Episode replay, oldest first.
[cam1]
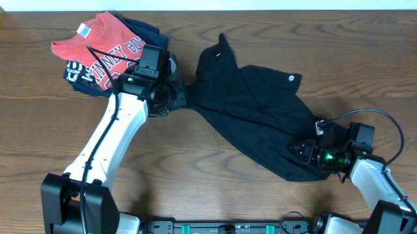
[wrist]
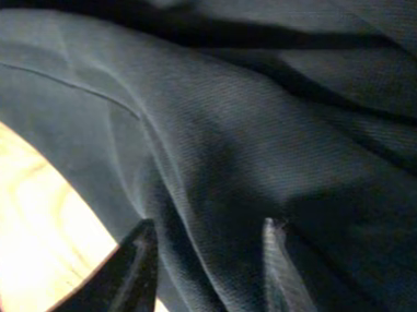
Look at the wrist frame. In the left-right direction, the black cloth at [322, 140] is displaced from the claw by 29 millimeters to the right.
